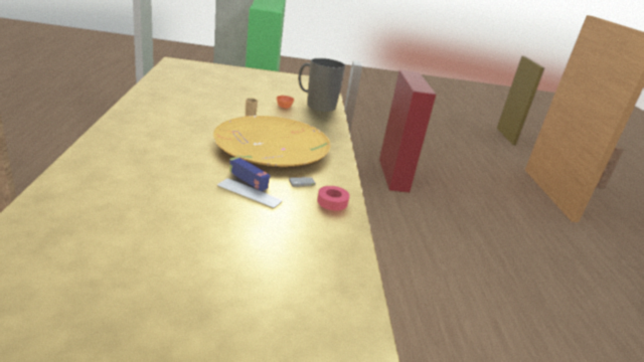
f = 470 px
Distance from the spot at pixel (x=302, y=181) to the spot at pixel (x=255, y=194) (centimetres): 11.0
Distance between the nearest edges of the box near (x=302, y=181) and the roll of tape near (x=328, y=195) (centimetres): 3.3
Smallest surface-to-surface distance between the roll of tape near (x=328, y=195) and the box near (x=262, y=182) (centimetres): 9.5
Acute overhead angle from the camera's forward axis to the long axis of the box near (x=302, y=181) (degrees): 65
